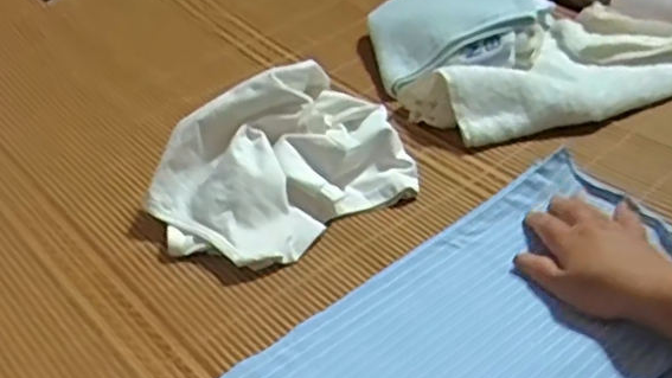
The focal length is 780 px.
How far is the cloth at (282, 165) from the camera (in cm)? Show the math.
Endpoints: (165, 232), (386, 110)
True size ≈ 23.6 cm
Size in the image = √((386 − 165)² + (232 − 110)²) = 252 px
Distance from the camera = focal length × true size / size in the image = 780 × 23.6 / 252 = 73.0 cm
